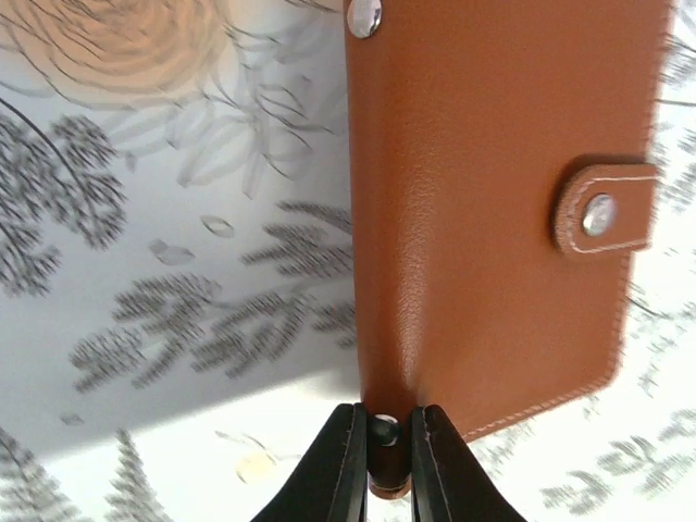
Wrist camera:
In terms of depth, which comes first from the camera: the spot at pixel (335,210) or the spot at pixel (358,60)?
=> the spot at pixel (358,60)
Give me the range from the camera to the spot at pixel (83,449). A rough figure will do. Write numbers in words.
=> one hundred one millimetres
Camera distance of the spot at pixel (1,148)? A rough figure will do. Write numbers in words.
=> eighty-four millimetres
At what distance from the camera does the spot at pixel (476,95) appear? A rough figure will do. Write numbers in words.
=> eighty-five millimetres
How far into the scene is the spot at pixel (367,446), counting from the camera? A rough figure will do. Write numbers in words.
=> ninety-two millimetres
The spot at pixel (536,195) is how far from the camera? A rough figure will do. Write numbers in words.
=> ninety-six millimetres
